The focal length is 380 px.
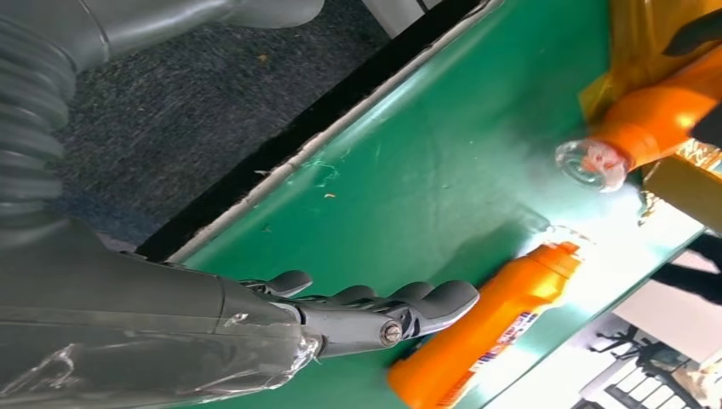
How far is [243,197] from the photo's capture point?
0.29 metres

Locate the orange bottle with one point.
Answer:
(481, 336)

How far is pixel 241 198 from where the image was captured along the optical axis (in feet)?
0.94

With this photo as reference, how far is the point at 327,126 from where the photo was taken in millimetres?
288

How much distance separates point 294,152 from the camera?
11.34 inches

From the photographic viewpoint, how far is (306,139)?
0.29 m
